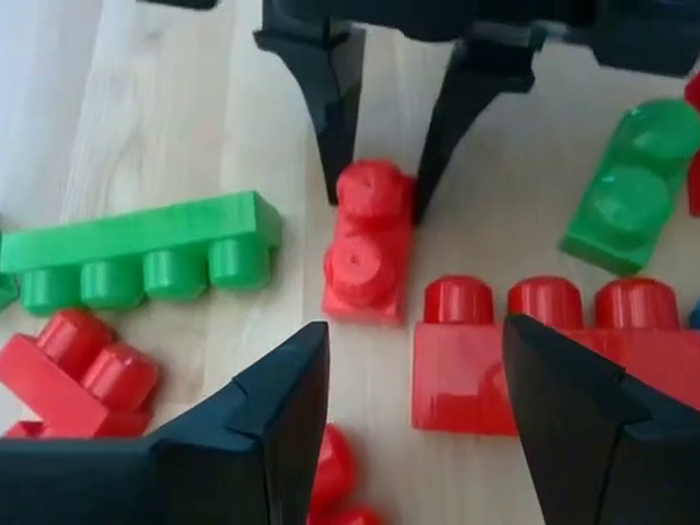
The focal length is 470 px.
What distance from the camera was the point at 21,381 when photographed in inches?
7.77

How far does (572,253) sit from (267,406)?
166mm

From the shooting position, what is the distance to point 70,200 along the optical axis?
0.263m

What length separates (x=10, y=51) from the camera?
314mm

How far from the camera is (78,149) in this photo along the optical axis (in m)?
0.274

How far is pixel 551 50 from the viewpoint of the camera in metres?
0.230

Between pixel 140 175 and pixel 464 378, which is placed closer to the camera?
pixel 464 378

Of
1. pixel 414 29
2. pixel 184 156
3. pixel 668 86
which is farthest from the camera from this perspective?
pixel 184 156

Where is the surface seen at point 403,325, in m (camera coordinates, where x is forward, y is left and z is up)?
(0.202, -0.023, -0.027)

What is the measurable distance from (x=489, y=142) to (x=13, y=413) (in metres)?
0.262

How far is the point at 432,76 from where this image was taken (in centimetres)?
24.0

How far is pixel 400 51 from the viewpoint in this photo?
24.9 centimetres

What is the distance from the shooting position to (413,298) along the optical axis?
0.205m

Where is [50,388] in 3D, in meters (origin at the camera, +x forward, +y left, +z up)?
(0.193, 0.122, -0.052)

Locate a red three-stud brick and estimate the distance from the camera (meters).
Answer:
(471,374), 0.161 meters

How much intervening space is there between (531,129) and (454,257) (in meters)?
0.073

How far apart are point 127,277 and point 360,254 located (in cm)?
11.2

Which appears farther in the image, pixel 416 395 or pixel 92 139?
pixel 92 139

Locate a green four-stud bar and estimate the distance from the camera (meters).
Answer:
(139, 250), 0.207 meters
